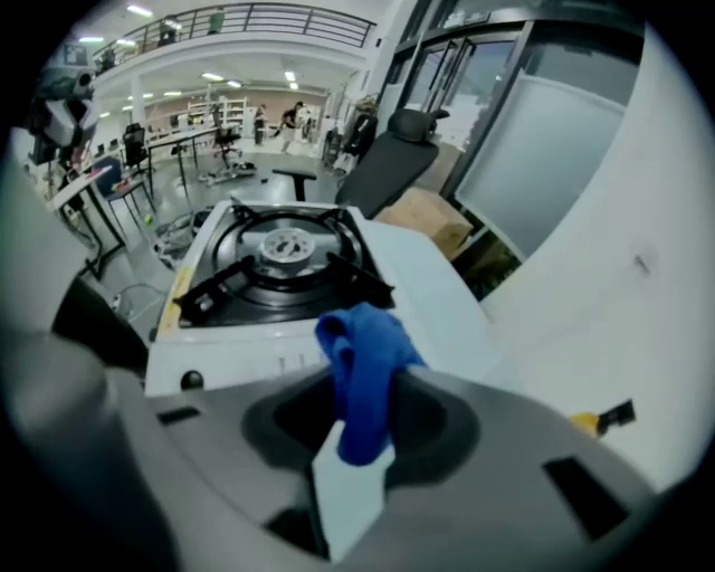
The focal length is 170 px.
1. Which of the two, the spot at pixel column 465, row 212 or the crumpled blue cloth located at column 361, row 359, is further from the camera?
spot at pixel column 465, row 212
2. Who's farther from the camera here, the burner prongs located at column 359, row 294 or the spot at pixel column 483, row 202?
spot at pixel column 483, row 202
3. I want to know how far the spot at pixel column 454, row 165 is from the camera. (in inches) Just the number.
45.7
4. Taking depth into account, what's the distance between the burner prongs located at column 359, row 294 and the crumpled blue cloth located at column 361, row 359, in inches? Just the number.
3.6
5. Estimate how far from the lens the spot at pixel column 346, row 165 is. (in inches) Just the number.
113.8
